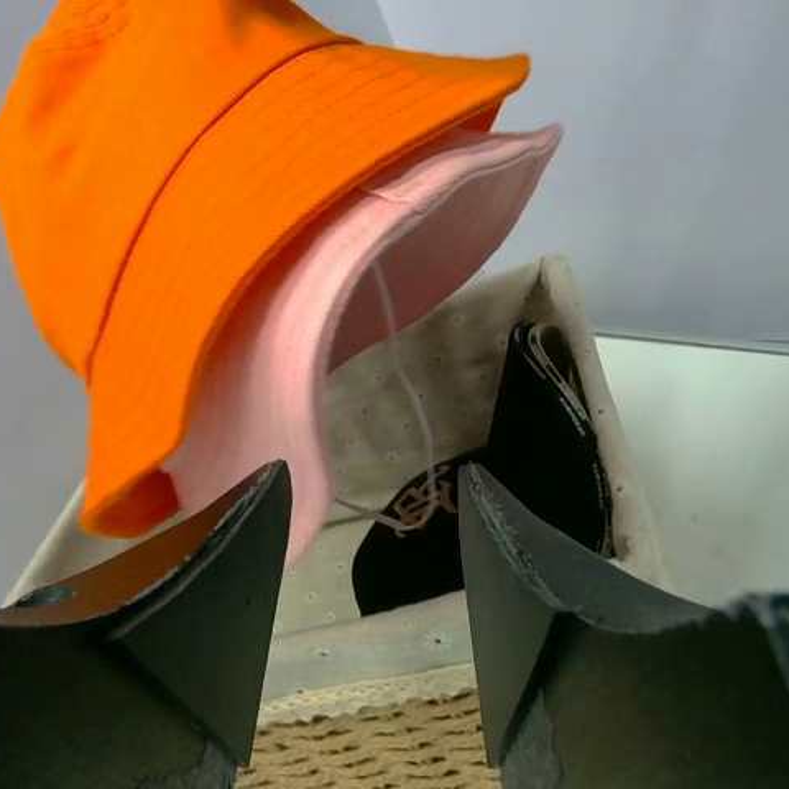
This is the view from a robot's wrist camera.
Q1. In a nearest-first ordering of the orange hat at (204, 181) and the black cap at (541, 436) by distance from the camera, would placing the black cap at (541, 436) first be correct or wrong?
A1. wrong

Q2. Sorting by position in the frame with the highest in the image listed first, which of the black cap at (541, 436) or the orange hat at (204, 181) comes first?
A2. the orange hat

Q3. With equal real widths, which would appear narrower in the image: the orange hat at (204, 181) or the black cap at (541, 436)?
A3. the black cap

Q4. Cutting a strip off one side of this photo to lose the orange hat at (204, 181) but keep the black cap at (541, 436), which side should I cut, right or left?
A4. left

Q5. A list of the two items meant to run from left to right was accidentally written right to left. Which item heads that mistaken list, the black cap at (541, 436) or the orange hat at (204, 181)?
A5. the black cap

